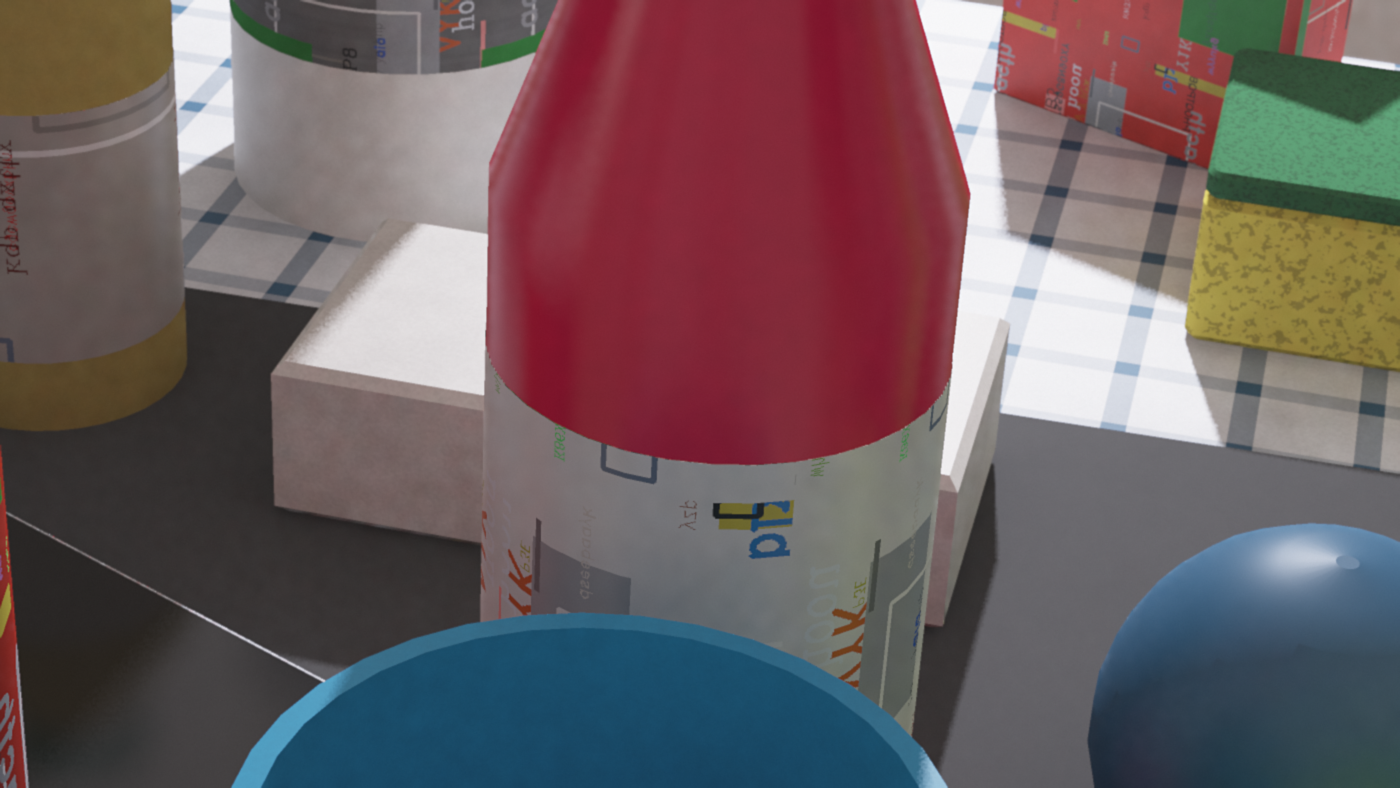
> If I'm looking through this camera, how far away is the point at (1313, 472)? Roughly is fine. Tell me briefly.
Roughly 58 centimetres.
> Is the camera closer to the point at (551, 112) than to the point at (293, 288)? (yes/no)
Yes
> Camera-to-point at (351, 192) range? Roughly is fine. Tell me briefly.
63 centimetres or so.
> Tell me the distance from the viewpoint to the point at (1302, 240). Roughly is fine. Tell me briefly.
About 60 centimetres.
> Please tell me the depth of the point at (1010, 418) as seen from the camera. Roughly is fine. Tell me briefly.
Maybe 59 centimetres.
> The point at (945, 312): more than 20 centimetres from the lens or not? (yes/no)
Yes
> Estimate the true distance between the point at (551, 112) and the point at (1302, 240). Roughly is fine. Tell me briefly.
29 centimetres
